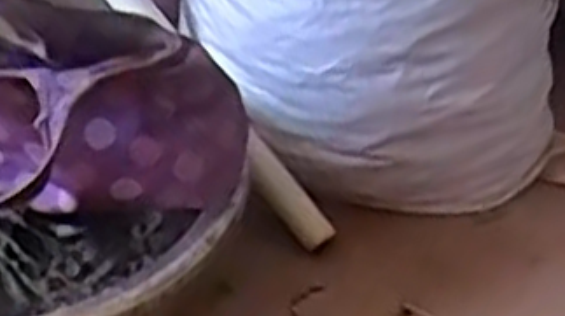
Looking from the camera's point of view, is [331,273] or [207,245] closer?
[207,245]

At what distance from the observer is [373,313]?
0.98 m

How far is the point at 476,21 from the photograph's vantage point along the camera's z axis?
38.62 inches

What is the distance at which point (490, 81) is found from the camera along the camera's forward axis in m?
1.04

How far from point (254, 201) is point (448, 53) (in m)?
0.24

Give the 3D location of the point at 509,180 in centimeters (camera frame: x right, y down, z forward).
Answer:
(23.0, 2.3, 111.6)

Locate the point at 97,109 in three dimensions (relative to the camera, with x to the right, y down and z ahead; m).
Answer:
(-0.136, -0.036, 0.817)

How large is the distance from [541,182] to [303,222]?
27.9 cm

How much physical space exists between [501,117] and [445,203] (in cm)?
9.9

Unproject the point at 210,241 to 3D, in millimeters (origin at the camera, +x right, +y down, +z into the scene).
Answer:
(-54, 64, 840)

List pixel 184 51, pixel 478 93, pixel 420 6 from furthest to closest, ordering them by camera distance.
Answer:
pixel 478 93, pixel 420 6, pixel 184 51

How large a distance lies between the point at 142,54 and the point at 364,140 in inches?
12.01

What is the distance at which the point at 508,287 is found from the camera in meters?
1.04

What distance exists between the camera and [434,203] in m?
1.08

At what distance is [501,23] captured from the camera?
1007 mm

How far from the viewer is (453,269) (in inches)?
40.89

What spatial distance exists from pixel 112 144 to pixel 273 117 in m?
0.27

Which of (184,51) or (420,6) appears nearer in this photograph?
(184,51)

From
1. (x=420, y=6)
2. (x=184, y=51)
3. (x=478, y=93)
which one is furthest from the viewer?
(x=478, y=93)

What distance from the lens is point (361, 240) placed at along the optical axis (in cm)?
104.8

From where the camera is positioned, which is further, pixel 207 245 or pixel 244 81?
pixel 244 81

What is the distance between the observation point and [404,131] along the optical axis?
101.6cm
